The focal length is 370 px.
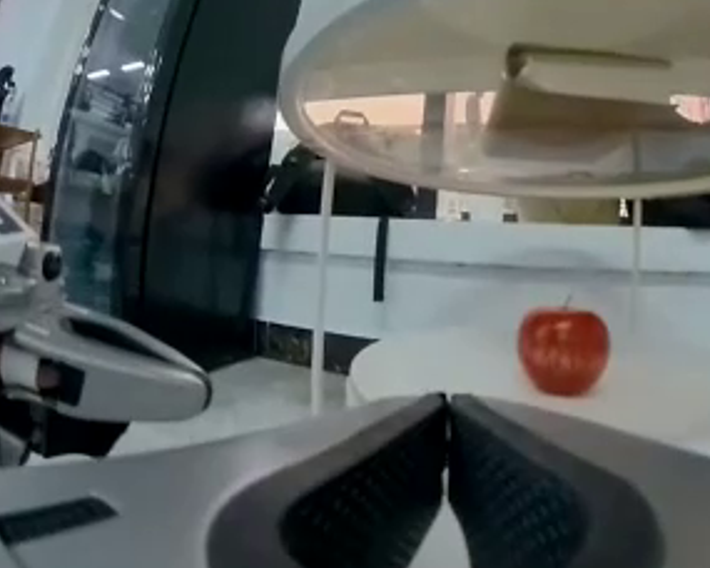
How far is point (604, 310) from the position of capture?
69.5 centimetres

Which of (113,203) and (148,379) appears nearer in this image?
(148,379)

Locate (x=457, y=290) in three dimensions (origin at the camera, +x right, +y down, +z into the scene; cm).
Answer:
(22.9, 1.8, 83.9)

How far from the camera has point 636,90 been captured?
0.23m

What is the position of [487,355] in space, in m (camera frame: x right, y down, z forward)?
(0.149, 0.086, 0.422)

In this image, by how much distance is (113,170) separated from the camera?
72.8 cm

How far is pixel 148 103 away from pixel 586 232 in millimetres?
939

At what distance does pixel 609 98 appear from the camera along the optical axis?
246 mm

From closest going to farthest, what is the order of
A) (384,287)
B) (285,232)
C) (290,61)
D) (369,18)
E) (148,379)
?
(369,18) → (148,379) → (290,61) → (384,287) → (285,232)

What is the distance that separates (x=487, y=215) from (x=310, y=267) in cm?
47.4

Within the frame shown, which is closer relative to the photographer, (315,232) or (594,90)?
(594,90)

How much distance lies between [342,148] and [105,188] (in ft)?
1.99

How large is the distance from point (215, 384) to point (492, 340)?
64.8 centimetres

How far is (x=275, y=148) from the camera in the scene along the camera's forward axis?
1.07 metres

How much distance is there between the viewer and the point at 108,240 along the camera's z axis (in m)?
0.73

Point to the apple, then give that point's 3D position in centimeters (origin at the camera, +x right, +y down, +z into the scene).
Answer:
[566, 350], at (16.1, 5.7, 26.6)

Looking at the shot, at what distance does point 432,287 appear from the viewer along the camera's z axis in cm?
86.5

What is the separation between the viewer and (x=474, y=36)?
0.808ft
